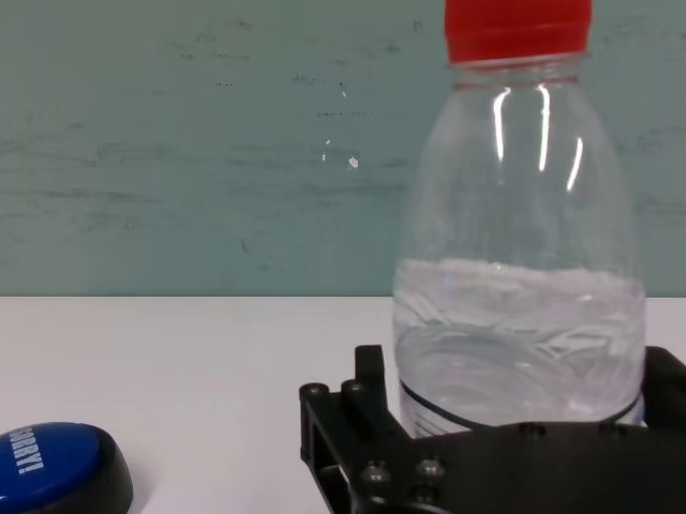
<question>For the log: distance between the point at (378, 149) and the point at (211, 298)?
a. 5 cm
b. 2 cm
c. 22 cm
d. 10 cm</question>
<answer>c. 22 cm</answer>
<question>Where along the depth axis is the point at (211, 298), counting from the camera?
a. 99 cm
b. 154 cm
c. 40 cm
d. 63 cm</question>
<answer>d. 63 cm</answer>
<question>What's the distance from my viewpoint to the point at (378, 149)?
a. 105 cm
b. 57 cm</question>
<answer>b. 57 cm</answer>
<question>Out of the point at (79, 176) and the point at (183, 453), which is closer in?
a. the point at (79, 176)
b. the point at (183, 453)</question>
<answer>b. the point at (183, 453)</answer>
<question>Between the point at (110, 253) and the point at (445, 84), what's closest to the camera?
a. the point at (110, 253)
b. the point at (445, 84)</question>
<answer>b. the point at (445, 84)</answer>
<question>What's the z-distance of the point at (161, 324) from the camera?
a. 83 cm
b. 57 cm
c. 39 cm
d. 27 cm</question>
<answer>b. 57 cm</answer>
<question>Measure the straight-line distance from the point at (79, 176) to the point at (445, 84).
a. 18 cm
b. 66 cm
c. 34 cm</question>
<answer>c. 34 cm</answer>
